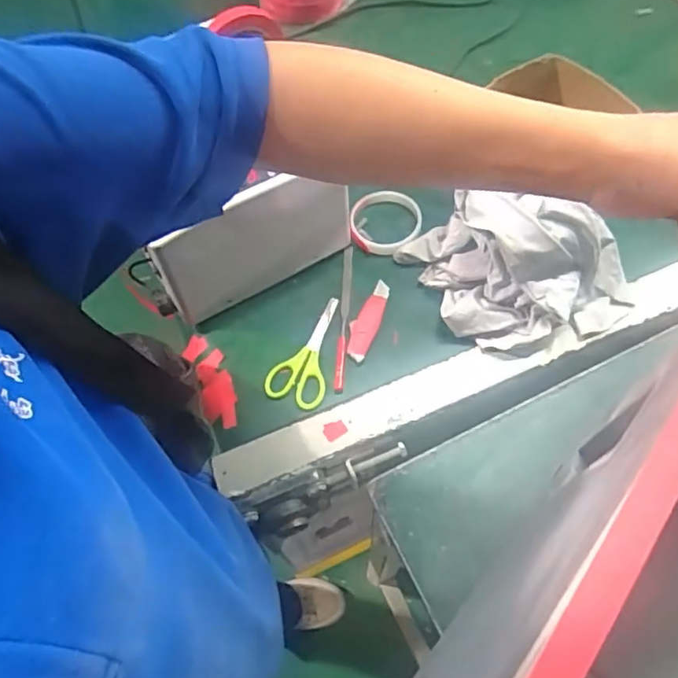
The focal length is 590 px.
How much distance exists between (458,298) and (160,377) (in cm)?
34.5

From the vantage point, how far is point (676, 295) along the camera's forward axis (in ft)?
2.043

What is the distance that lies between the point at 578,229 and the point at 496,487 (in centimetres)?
26.5

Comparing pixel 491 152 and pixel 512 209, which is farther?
pixel 512 209

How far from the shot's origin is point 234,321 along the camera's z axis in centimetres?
64.1

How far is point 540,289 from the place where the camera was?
58.0 centimetres

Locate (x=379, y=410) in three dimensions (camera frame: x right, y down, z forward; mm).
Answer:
(40, 71, 587)

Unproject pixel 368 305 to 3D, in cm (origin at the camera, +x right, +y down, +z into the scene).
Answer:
(3.3, -3.7, 64.8)

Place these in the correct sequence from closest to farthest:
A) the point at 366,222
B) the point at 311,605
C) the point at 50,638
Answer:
the point at 50,638 < the point at 366,222 < the point at 311,605

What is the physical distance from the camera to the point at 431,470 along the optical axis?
577 millimetres

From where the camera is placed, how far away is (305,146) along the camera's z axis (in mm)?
316

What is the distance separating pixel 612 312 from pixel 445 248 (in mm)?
188

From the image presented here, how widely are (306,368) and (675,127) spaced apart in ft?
1.358

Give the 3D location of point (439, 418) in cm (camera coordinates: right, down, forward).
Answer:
(10.0, 7.8, 58.9)

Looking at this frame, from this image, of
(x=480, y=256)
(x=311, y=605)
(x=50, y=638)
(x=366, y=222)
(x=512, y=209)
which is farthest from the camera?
(x=311, y=605)

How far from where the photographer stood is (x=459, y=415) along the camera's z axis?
590 mm

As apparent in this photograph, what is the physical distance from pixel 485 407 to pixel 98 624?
0.435 m

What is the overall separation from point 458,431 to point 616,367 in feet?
0.595

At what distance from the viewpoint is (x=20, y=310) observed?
0.891 ft

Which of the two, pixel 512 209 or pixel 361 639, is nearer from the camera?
pixel 512 209

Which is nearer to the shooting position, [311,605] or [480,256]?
[480,256]

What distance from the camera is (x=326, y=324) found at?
641mm

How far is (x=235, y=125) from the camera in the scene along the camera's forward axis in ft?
0.975
